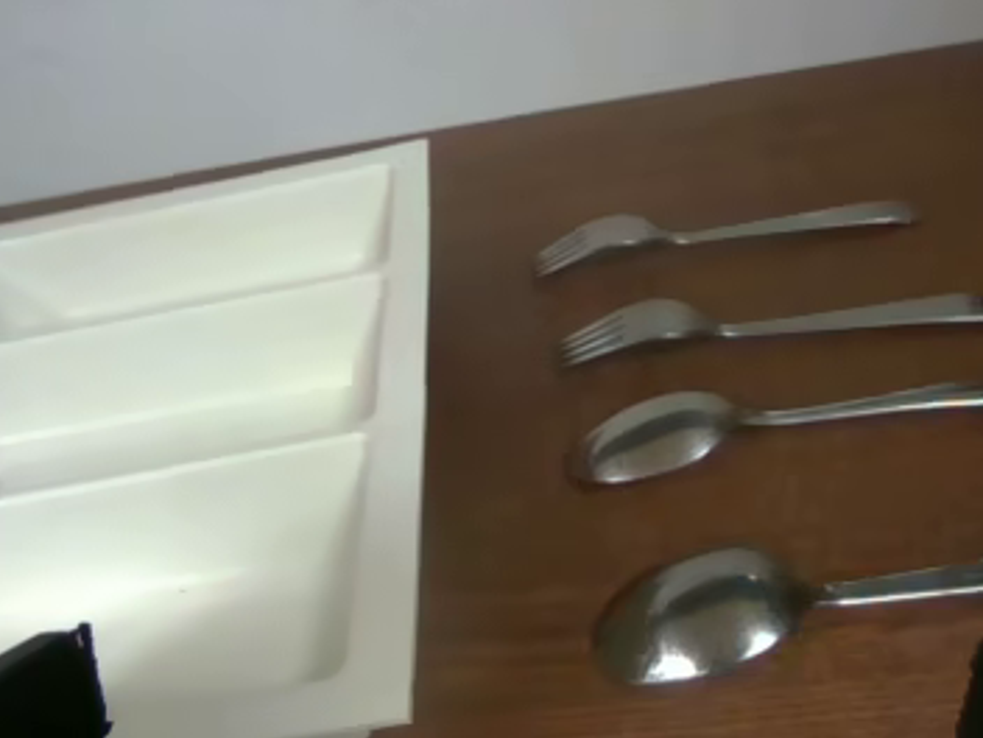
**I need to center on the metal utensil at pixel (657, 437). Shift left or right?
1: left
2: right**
2

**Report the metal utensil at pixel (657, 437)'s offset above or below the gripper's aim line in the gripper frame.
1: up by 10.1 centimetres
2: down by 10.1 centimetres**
2

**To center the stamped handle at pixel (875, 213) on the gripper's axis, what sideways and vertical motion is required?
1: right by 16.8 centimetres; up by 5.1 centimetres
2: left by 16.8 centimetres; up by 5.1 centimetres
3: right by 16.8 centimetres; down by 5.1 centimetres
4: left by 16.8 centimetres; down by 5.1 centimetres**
3

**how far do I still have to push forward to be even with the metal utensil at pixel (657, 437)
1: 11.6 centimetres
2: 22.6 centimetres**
2

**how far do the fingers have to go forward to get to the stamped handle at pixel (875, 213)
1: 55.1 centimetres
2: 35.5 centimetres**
2

